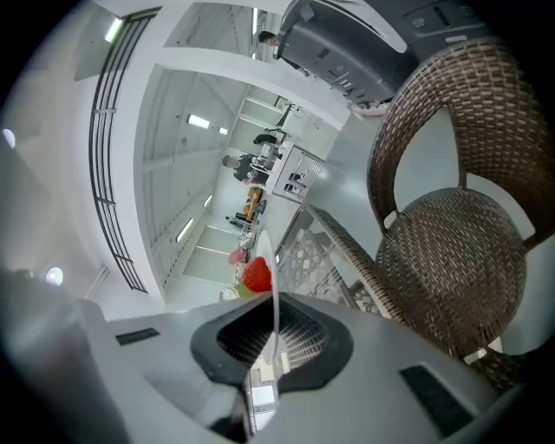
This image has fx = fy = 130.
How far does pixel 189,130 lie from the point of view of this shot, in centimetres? 224.3 centimetres
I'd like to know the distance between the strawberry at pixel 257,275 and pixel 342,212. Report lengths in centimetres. 103.8 centimetres
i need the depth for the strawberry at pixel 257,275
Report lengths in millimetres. 139 millimetres
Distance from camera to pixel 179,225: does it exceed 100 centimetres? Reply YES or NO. YES
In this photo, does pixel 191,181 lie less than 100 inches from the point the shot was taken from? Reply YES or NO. NO
